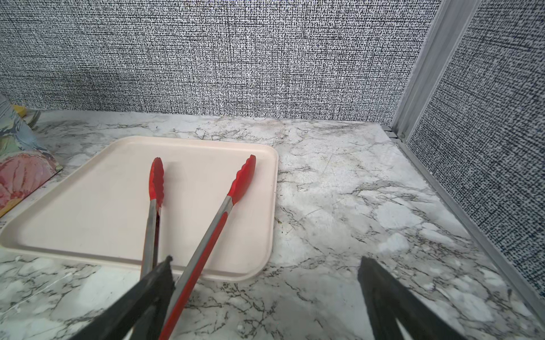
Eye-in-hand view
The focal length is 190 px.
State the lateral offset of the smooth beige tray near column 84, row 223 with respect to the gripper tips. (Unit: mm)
226 mm to the left.
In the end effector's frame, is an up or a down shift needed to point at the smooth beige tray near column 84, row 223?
Down.
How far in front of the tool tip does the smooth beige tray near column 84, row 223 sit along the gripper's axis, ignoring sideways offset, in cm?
Around 11.6 cm.
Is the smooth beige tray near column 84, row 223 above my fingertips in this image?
Yes.
